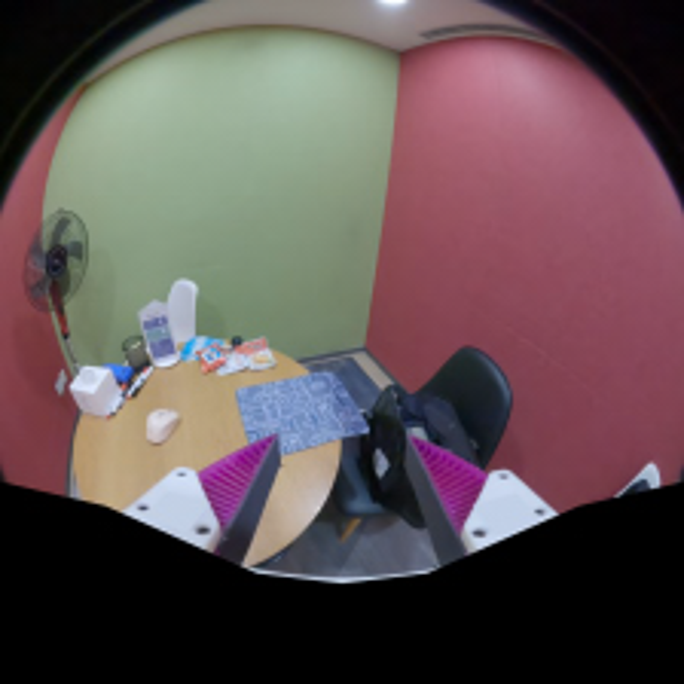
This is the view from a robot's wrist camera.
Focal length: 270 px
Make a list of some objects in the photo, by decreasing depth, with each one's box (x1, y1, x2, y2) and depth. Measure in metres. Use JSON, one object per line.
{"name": "snack packet", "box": [235, 336, 269, 357], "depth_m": 0.868}
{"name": "snack packet", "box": [250, 348, 275, 369], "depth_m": 0.836}
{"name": "snack packet", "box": [180, 336, 226, 360], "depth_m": 0.819}
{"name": "black chair", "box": [330, 348, 513, 540], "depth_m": 0.799}
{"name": "snack packet", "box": [217, 354, 250, 376], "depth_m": 0.797}
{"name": "snack packet", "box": [195, 342, 226, 373], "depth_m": 0.768}
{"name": "black backpack", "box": [360, 385, 476, 528], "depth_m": 0.705}
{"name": "blue patterned placemat", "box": [235, 373, 369, 455], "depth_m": 0.664}
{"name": "white computer mouse", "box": [147, 409, 180, 443], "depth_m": 0.505}

